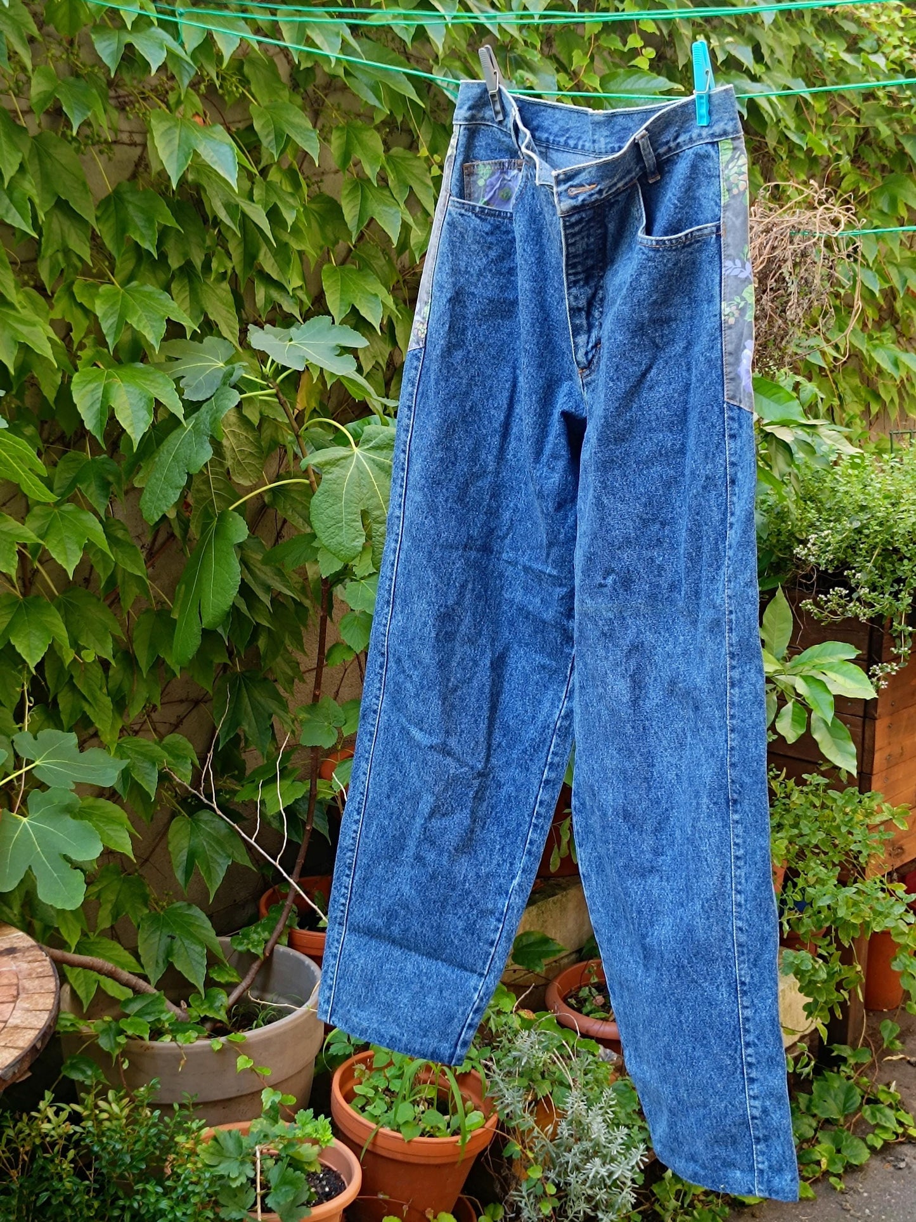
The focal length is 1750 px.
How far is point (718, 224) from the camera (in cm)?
143.9
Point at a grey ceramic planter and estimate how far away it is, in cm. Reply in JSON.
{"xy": [220, 1065], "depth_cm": 210.0}
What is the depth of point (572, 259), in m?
1.518
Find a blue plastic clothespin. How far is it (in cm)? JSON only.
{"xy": [702, 81], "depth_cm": 143.2}
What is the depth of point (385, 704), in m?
1.629
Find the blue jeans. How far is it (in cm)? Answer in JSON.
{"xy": [602, 578], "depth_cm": 151.1}
